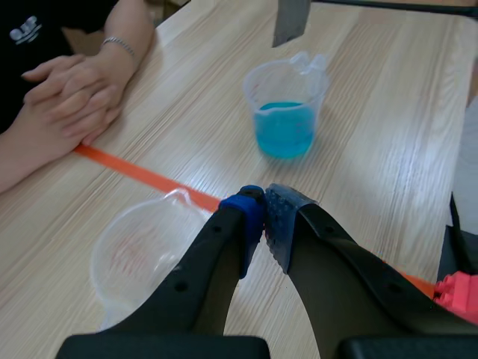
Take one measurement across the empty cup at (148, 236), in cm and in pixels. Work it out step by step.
Actual size ≈ 9.3 cm
Opposite edges: (98, 297), (182, 197)
Apparent size = √((182 - 98)² + (297 - 197)²) = 131 px
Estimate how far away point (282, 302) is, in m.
0.265
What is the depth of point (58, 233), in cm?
33.9
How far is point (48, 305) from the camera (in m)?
0.288
